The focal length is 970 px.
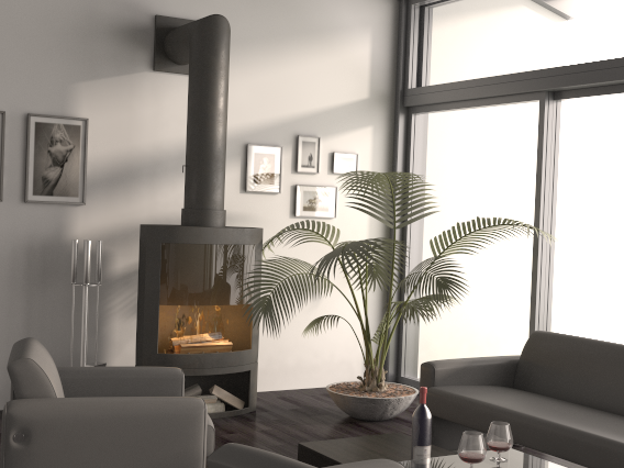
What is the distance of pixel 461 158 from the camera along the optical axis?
8137 mm

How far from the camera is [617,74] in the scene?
5.75 metres

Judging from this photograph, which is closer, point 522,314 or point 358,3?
point 358,3

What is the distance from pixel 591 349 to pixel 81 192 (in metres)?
3.44

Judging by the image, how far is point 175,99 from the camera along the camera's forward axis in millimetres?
6866

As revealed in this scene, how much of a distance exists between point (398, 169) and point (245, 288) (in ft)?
6.26

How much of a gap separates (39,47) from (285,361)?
287cm

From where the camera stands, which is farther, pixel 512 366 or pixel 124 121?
pixel 124 121

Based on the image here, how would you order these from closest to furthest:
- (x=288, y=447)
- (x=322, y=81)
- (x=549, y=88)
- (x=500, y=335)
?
(x=288, y=447) → (x=549, y=88) → (x=322, y=81) → (x=500, y=335)

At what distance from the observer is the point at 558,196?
8.69 meters

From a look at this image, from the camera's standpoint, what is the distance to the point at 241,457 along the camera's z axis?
2.66 meters

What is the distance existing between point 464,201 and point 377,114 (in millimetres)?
1119

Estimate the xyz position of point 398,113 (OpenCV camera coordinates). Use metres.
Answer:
(0.69, -0.95, 7.70)

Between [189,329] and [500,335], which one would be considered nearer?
[189,329]

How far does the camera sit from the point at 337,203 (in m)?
7.56

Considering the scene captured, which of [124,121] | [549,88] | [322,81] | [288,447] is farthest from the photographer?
[322,81]

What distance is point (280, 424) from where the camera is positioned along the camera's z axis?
20.4ft

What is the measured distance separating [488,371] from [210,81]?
2.53 metres

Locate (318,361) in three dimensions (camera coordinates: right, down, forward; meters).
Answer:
(0.05, 0.99, 7.53)

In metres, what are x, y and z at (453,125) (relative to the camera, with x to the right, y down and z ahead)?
(1.18, -0.90, 8.08)

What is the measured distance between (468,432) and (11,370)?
6.30ft

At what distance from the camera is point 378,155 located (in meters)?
7.72

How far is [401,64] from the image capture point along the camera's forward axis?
25.2 ft
